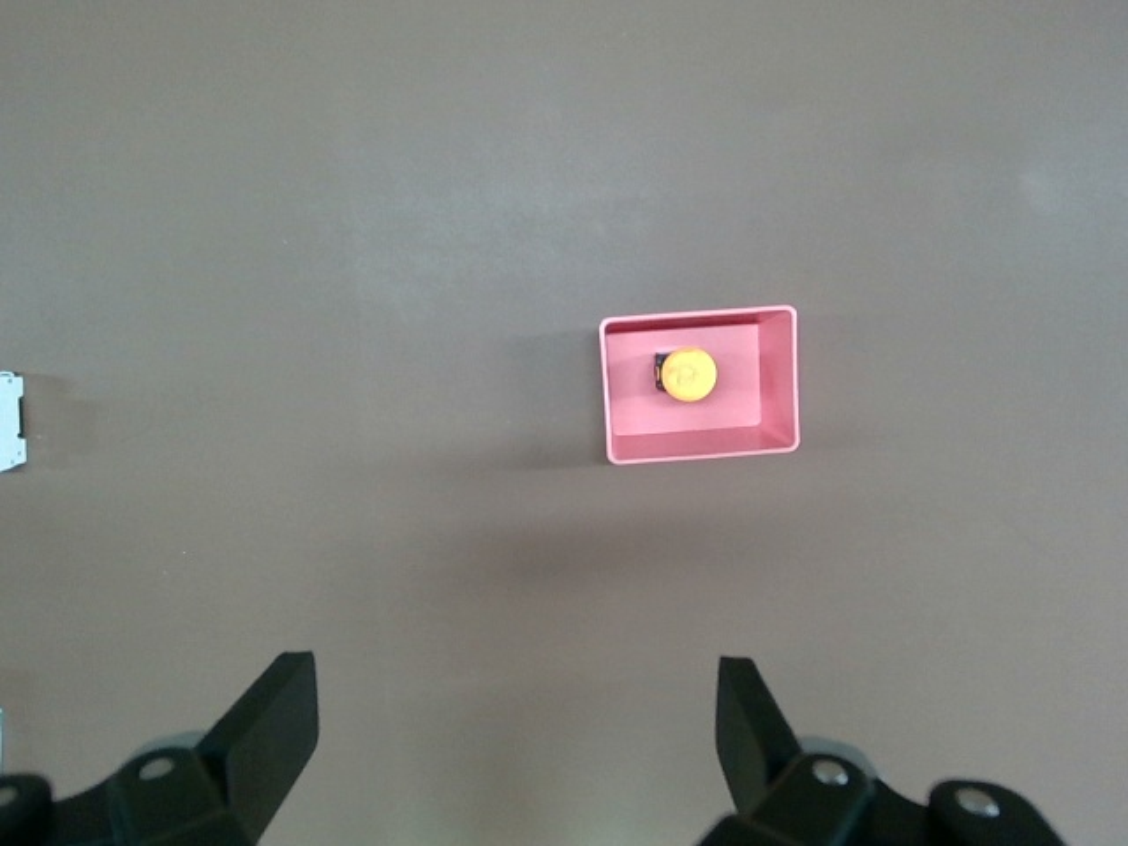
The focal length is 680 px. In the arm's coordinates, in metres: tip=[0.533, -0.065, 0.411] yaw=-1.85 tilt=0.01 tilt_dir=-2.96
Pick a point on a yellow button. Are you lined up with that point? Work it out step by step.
Yellow button: at (688, 369)
Spot straight below the gripper: (549, 436)
Error right in the picture ≈ 0.102 m
Error up in the picture ≈ 0.058 m
Picture right, in the arm's axes = (cos(yaw), sin(yaw)) = (cos(-1.85), sin(-1.85)) = (-0.276, -0.961)
Picture up, in the arm's axes = (-sin(yaw), cos(yaw)) = (0.961, -0.276)
Move = error right × picture right + error up × picture up = 0.102 × (-0.276, -0.961) + 0.058 × (0.961, -0.276) = (0.028, -0.114) m
New position = tip + move = (0.533, -0.065) + (0.028, -0.114) = (0.561, -0.179) m
Length of the move = √(0.028² + (-0.114)²) = 0.117 m
Lined up (within 0.02 m)? 0.117 ≥ 0.02, so no
